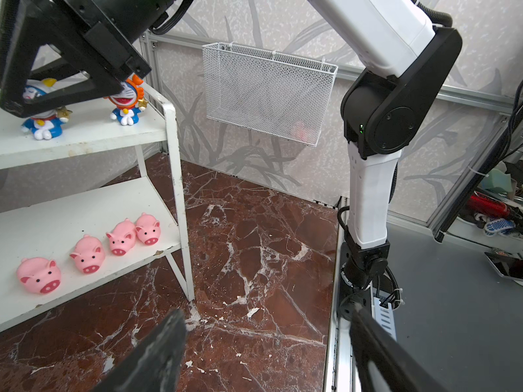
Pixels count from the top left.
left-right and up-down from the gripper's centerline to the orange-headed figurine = 6 inches left; 3 inches up.
